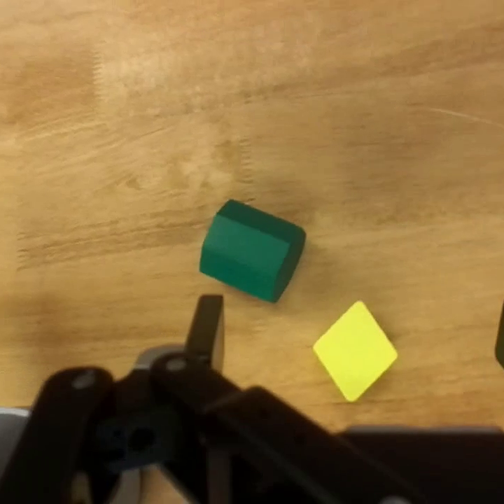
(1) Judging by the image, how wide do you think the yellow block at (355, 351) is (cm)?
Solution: ~2.9 centimetres
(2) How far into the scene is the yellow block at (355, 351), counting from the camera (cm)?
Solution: ~21.3 centimetres
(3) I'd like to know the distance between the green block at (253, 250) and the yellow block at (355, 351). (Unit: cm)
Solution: ~6.1 centimetres
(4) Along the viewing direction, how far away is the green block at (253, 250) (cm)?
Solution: ~22.3 centimetres
